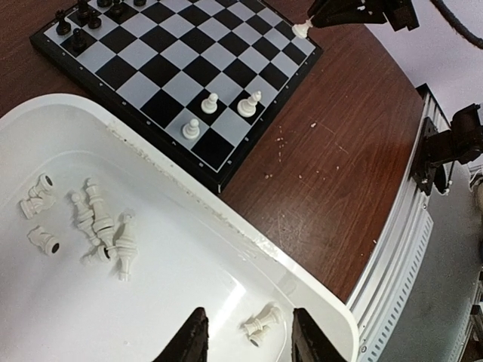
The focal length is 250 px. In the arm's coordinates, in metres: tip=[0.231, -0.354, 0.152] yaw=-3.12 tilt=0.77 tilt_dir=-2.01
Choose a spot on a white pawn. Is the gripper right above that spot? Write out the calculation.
White pawn: at (247, 105)
Spot straight below the gripper: (191, 281)
Offset right in the image ≈ 0.043 m
Offset up in the image ≈ 0.172 m
Image right, in the arm's axes = (cos(yaw), sin(yaw)) = (cos(-3.12), sin(-3.12)) = (-1.000, -0.022)
Image up, in the arm's axes = (-sin(yaw), cos(yaw)) = (0.022, -1.000)
Move = offset right * image right + offset up * image up = 0.043 * (-1.000, -0.022) + 0.172 * (0.022, -1.000) = (-0.039, -0.173) m
Goal = tip + move = (0.231, -0.354) + (-0.039, -0.173) = (0.192, -0.527) m
Distance to move = sqrt((-0.039)^2 + (-0.173)^2) = 0.177 m
Lined up (within 0.02 m)? 0.177 >= 0.02, so no
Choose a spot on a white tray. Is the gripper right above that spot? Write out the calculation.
White tray: at (68, 311)
Spot straight below the gripper: (191, 281)
Offset right in the image ≈ -0.115 m
Offset up in the image ≈ -0.035 m
Image right, in the arm's axes = (cos(yaw), sin(yaw)) = (cos(-3.12), sin(-3.12)) = (-1.000, -0.022)
Image up, in the arm's axes = (-sin(yaw), cos(yaw)) = (0.022, -1.000)
Move = offset right * image right + offset up * image up = -0.115 * (-1.000, -0.022) + (-0.035) * (0.022, -1.000) = (0.114, 0.038) m
Goal = tip + move = (0.231, -0.354) + (0.114, 0.038) = (0.345, -0.316) m
Distance to move = sqrt(0.114^2 + 0.038^2) = 0.120 m
Lined up (within 0.02 m)? 0.120 >= 0.02, so no
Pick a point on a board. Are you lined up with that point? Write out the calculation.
Board: at (155, 59)
Spot straight below the gripper: (191, 281)
Offset right in the image ≈ -0.058 m
Offset up in the image ≈ 0.213 m
Image right, in the arm's axes = (cos(yaw), sin(yaw)) = (cos(-3.12), sin(-3.12)) = (-1.000, -0.022)
Image up, in the arm's axes = (-sin(yaw), cos(yaw)) = (0.022, -1.000)
Move = offset right * image right + offset up * image up = -0.058 * (-1.000, -0.022) + 0.213 * (0.022, -1.000) = (0.063, -0.212) m
Goal = tip + move = (0.231, -0.354) + (0.063, -0.212) = (0.294, -0.566) m
Distance to move = sqrt(0.063^2 + (-0.212)^2) = 0.221 m
Lined up (within 0.02 m)? 0.221 >= 0.02, so no
